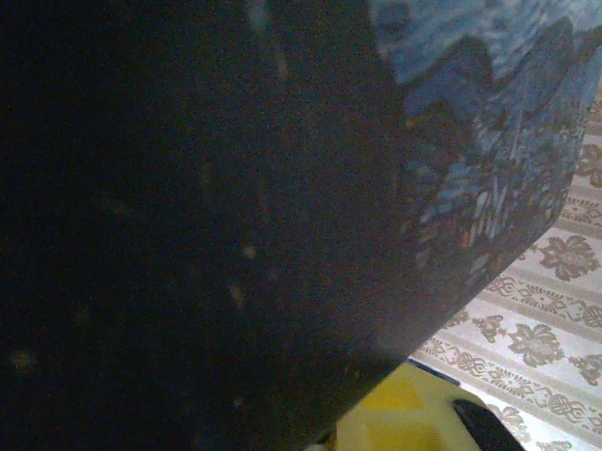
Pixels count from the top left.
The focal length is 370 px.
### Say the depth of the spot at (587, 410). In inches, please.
Roughly 20.3 inches

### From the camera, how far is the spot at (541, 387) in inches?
Roughly 21.4 inches

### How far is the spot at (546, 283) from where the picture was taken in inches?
Roughly 21.4 inches

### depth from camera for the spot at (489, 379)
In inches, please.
Roughly 22.9 inches

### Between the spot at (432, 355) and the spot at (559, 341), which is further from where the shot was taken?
The spot at (432, 355)

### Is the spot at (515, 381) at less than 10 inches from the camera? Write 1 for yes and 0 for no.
0

